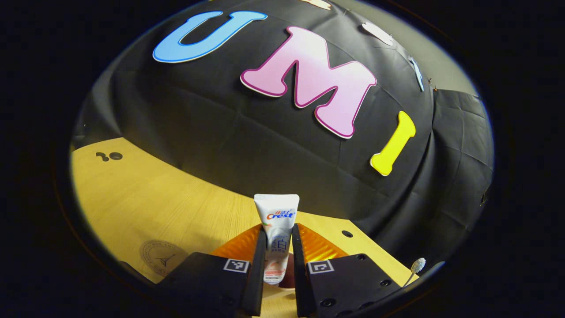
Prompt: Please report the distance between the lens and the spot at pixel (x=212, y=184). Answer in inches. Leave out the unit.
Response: 16.8

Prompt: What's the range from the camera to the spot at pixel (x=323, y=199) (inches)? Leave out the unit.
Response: 19.0

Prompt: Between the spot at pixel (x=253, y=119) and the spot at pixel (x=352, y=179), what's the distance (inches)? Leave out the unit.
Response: 15.6

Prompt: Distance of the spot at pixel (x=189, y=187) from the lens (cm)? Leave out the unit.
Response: 34.2

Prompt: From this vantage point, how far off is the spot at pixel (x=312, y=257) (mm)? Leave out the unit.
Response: 78

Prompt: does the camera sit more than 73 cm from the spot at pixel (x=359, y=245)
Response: no

